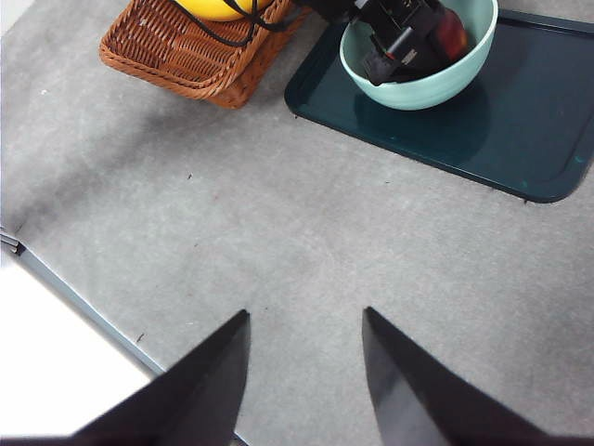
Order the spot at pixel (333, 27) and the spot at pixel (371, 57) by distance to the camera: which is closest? the spot at pixel (371, 57)
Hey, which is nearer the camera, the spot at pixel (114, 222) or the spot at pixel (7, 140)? the spot at pixel (114, 222)
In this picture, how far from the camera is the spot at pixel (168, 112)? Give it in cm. 46.7 centimeters
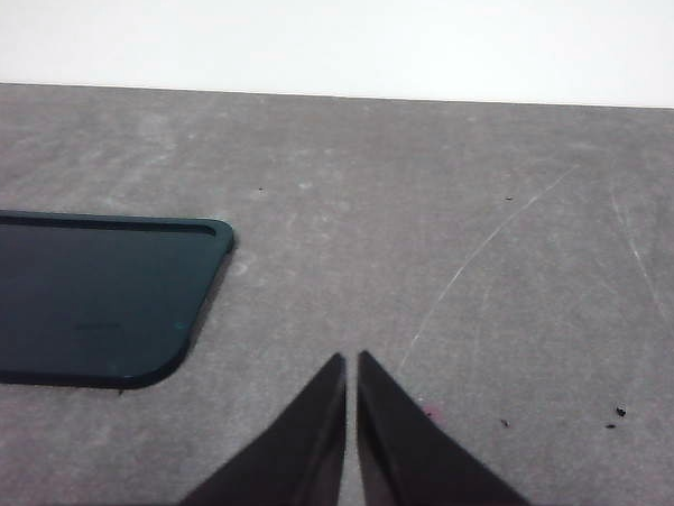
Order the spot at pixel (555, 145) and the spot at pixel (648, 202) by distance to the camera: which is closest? the spot at pixel (648, 202)
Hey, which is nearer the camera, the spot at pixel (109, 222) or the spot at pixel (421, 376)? the spot at pixel (421, 376)
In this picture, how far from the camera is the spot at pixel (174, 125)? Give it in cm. 58.8 centimeters
